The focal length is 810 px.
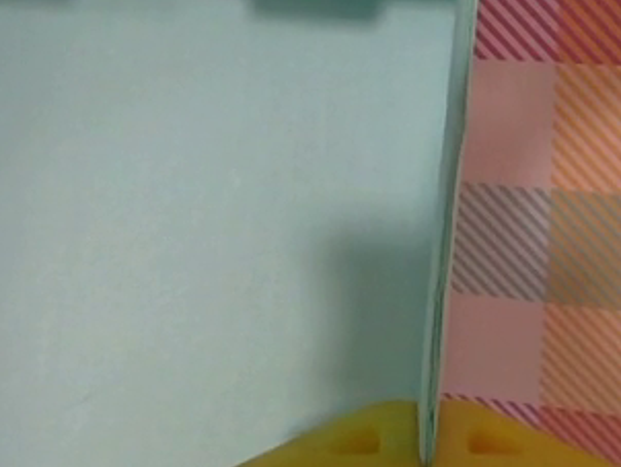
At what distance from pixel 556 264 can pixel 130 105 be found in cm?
47.8

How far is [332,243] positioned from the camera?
12.5 centimetres

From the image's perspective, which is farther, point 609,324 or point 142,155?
point 609,324

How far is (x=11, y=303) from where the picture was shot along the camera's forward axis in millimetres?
126

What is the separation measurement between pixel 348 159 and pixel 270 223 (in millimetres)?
15

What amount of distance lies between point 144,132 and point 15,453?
50 millimetres

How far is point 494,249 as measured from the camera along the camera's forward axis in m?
0.569

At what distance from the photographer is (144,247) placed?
12.6cm

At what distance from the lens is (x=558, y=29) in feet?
1.611

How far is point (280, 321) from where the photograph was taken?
0.411ft

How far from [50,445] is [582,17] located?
0.445 meters

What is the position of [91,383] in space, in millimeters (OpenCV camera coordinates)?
(-32, 22, 126)

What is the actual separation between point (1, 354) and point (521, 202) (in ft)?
1.523

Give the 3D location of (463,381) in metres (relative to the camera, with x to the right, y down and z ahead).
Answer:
(0.118, 0.113, 0.624)

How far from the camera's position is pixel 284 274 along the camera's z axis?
4.93 inches

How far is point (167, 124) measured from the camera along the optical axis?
12.6 cm

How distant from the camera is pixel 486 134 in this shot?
0.536 m

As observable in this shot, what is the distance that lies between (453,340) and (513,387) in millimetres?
58

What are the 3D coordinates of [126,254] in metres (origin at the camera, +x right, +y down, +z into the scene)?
(-0.027, 0.003, 0.126)
